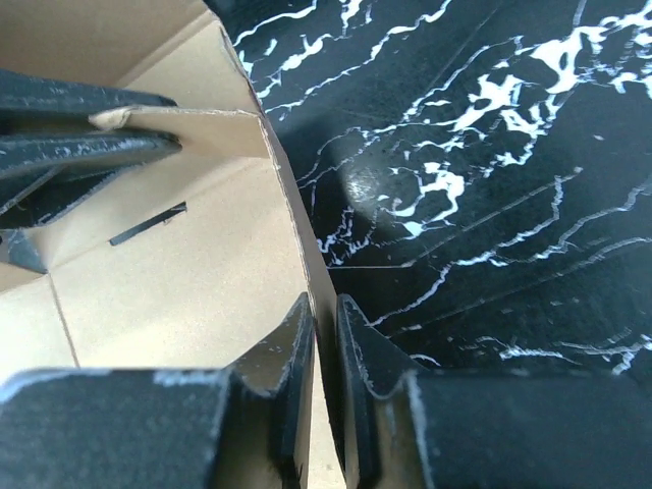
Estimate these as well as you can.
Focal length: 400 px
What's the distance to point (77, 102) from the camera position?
13 centimetres.

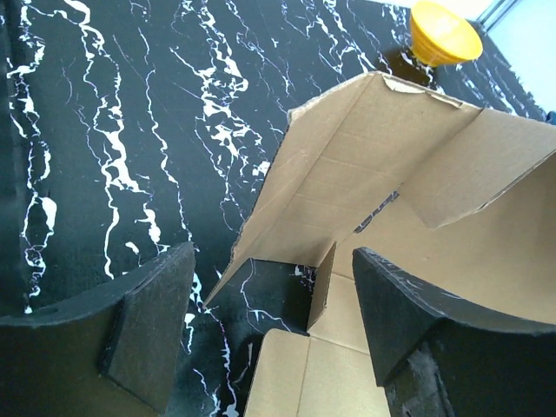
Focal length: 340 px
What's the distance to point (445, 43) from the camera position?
52 centimetres.

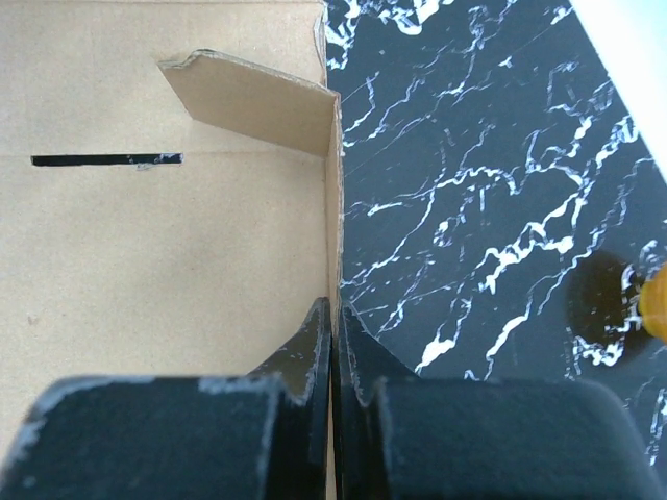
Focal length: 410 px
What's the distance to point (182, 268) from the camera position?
16 centimetres.

